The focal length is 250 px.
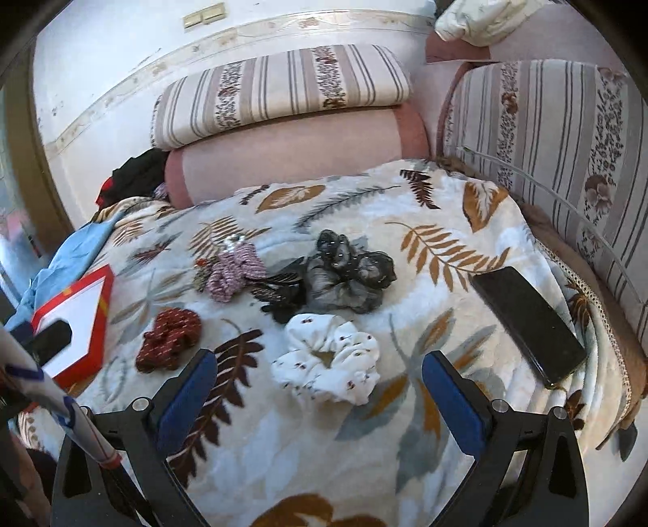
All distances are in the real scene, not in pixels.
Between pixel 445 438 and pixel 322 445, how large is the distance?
0.094 m

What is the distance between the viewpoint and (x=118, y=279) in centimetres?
38.0

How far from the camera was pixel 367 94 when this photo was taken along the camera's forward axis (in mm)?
492

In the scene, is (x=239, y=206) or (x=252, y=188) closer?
(x=239, y=206)

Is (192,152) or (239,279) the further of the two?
(192,152)

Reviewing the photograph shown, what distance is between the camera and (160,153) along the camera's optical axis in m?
0.683

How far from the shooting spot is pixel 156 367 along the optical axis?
214 mm

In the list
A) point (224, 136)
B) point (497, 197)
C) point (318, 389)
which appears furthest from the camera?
point (224, 136)

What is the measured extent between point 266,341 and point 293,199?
1.151 ft

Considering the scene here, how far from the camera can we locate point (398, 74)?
48.2 centimetres

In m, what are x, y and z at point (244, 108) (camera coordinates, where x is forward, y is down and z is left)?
(0.501, -0.435, 0.190)

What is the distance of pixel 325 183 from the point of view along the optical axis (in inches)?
21.90

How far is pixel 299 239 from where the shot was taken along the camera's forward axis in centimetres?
37.7

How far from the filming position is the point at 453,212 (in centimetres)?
38.2

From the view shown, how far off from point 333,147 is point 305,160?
8.3 centimetres

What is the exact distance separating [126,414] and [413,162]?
69.7cm

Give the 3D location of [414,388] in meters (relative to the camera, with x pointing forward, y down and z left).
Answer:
(0.180, 0.089, -0.078)

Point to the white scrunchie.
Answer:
(330, 357)
